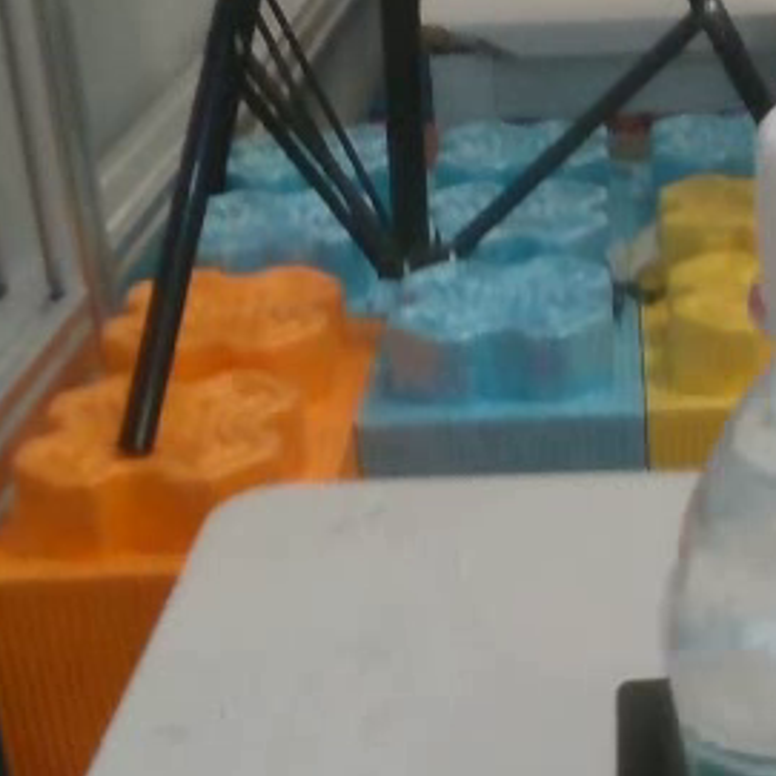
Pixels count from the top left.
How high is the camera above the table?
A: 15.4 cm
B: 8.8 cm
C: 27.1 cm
C
